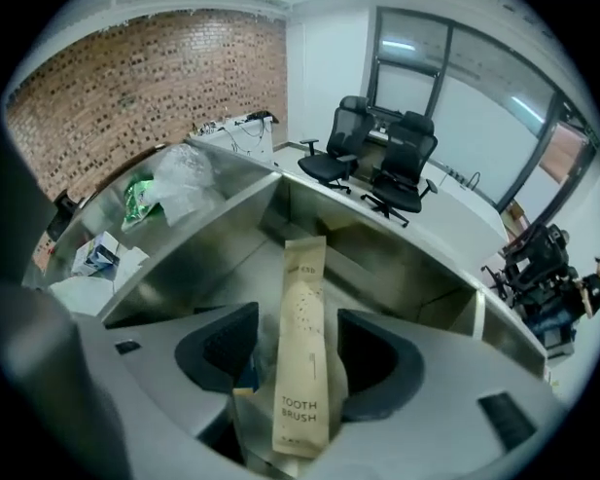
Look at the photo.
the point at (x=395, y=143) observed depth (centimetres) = 117
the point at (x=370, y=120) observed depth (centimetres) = 106
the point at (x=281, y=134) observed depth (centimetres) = 260
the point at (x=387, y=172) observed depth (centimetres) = 125
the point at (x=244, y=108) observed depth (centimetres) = 172
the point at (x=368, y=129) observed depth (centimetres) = 113
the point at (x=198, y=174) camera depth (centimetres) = 21
